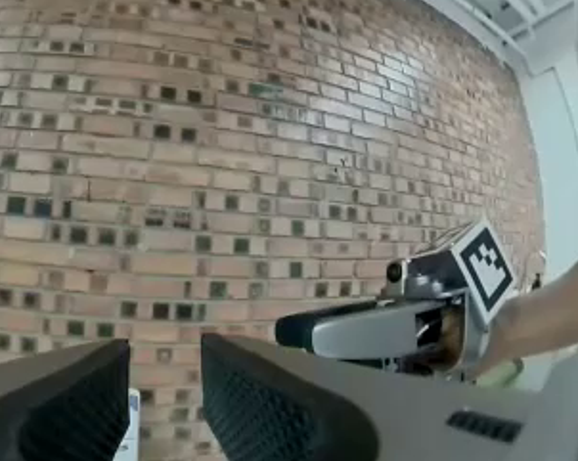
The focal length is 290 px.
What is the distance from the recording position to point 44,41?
517 millimetres

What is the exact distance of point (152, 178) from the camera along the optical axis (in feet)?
2.263

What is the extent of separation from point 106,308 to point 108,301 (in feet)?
0.069

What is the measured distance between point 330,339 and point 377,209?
96.6 cm

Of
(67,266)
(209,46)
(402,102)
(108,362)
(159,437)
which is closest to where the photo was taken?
(108,362)

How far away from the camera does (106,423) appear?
0.081 meters

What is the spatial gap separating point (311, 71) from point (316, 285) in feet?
2.406

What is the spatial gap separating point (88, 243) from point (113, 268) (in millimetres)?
92

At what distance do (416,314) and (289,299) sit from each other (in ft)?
2.328

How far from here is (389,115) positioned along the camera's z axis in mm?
1192

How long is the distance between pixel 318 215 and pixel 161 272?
0.518 m

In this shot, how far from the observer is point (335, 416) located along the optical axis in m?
0.057

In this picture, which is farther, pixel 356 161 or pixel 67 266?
pixel 356 161

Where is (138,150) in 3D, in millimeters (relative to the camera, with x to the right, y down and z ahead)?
(-385, -215, 671)

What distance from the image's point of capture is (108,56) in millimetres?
624

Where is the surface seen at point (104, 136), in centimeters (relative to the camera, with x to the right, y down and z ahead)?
(-46.8, -24.9, 62.1)

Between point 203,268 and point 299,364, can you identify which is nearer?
point 299,364

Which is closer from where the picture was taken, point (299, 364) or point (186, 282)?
point (299, 364)

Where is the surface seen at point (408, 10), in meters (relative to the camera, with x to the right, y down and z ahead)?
(0.773, -1.162, 1.440)

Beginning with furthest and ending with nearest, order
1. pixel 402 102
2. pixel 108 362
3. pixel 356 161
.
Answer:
pixel 402 102
pixel 356 161
pixel 108 362

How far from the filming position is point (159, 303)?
69.6 centimetres

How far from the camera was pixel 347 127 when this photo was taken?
41.70 inches

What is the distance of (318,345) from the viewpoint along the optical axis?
0.197 meters
